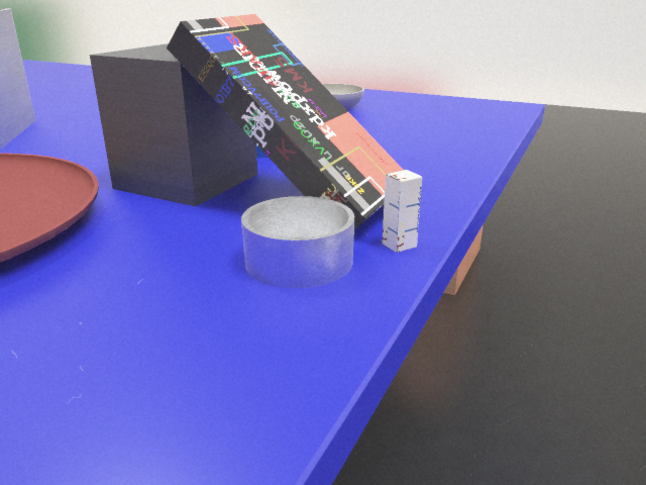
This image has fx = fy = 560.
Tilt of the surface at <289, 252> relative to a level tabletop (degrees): 90 degrees
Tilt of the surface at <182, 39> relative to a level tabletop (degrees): 90 degrees
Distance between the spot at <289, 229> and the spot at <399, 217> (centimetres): 7.9 cm
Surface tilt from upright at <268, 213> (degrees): 0 degrees
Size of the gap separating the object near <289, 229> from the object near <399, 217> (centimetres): 2.7 cm
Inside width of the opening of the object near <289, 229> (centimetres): 6.5 cm
